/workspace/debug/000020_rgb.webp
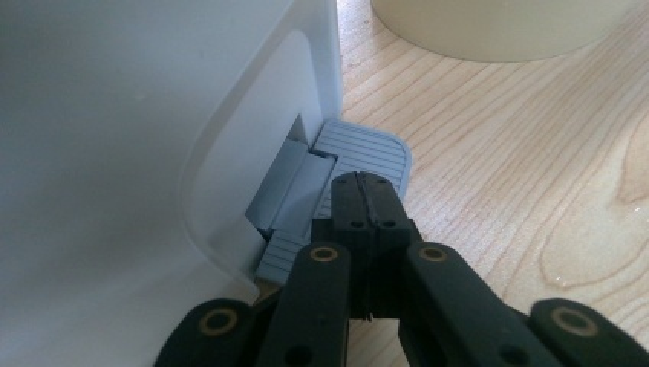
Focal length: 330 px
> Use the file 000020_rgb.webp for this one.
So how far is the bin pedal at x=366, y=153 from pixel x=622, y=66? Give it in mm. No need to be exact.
About 120 mm
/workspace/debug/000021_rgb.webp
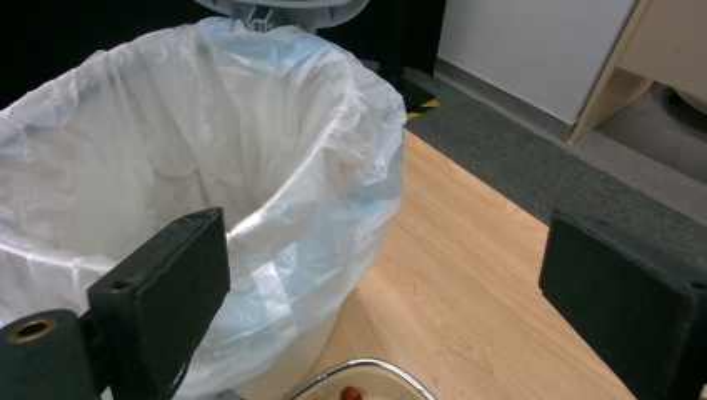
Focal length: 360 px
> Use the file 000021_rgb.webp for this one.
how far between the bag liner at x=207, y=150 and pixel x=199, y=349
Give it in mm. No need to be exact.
About 212 mm
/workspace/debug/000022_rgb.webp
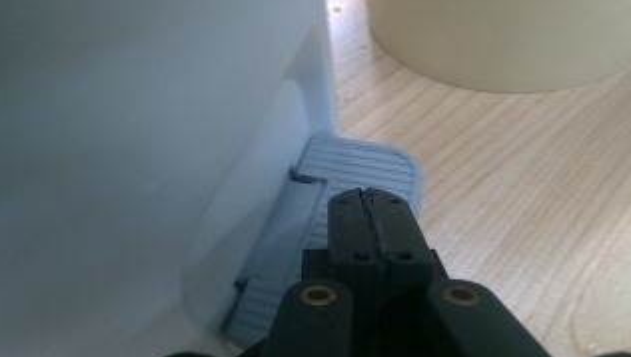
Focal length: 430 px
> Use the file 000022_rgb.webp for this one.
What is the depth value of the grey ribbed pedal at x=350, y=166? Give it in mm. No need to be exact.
About 123 mm
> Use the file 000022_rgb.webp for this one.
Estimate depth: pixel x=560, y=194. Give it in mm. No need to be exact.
About 146 mm
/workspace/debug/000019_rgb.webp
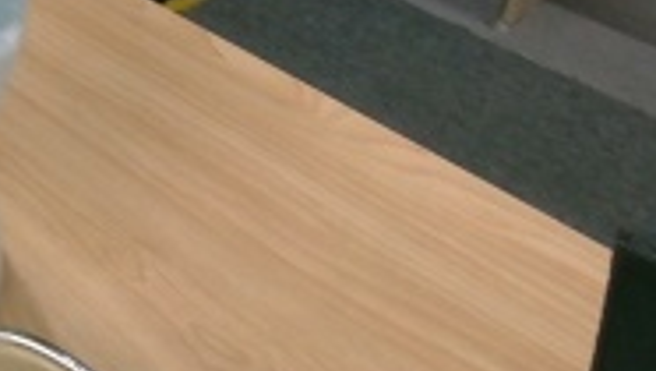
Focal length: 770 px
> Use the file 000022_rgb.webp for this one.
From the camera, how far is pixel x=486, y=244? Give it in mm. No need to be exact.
About 140 mm
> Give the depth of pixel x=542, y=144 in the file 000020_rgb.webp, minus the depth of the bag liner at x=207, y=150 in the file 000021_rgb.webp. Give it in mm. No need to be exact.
-189 mm
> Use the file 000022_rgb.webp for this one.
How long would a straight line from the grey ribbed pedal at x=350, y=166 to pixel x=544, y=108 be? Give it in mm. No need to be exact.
About 94 mm
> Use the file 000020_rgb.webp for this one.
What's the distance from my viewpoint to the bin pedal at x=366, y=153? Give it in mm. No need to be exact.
About 127 mm
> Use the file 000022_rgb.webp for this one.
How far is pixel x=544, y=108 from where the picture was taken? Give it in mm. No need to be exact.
About 169 mm
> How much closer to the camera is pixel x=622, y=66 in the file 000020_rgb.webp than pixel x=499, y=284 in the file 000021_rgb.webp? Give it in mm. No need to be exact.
247 mm
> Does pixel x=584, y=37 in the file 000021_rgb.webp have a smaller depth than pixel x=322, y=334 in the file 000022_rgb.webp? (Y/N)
N
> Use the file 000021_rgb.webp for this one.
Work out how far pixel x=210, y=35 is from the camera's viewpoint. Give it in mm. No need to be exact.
About 263 mm
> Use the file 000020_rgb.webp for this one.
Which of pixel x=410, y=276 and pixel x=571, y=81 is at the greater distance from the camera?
Pixel x=571, y=81
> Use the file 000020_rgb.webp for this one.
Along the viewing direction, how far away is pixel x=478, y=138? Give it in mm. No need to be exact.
About 136 mm
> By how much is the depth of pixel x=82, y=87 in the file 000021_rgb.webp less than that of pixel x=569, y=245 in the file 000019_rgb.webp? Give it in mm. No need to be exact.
207 mm
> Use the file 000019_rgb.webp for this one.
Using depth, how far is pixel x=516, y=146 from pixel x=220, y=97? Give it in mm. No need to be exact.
About 965 mm
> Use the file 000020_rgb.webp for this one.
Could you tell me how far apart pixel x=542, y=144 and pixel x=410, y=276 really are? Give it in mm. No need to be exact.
About 99 mm
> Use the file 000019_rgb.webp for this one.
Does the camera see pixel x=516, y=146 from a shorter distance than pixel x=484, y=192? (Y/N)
N
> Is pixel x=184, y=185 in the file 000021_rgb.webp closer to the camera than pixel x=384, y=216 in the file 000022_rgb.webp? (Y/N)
N
